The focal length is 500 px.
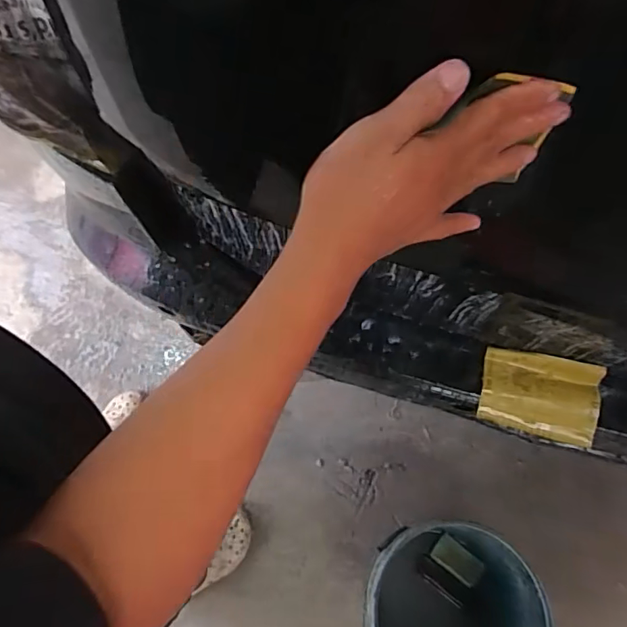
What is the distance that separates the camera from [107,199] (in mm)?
647

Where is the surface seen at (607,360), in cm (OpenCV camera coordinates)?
(33.5, 5.4, 56.2)

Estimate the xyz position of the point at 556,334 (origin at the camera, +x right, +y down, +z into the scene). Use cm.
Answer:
(26.3, 2.2, 53.5)

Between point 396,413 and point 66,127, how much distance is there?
3.329 feet

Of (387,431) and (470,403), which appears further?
(387,431)

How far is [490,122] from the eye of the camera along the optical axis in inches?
10.80

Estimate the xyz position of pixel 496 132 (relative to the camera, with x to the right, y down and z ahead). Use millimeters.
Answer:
(105, -104, 286)

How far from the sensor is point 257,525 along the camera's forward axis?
1.151 metres

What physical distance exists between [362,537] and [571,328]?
83.6cm

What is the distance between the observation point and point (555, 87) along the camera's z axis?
10.97 inches

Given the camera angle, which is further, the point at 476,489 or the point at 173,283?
the point at 476,489

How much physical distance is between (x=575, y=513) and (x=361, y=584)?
516 mm

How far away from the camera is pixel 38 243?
1446mm

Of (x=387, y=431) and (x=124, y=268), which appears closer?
(x=124, y=268)

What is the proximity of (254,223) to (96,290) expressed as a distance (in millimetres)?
1043

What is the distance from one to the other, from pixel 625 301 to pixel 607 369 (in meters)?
0.234

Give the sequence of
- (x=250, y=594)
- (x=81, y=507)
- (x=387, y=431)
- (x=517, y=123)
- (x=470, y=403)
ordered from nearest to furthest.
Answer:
(x=81, y=507), (x=517, y=123), (x=470, y=403), (x=250, y=594), (x=387, y=431)

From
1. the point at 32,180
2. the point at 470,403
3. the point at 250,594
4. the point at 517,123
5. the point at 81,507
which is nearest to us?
the point at 81,507

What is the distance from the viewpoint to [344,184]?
0.257 metres

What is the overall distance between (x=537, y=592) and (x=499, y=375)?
48.8cm

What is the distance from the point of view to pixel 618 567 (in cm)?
109.3

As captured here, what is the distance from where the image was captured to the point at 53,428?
0.331m

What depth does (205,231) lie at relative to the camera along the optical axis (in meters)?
0.612
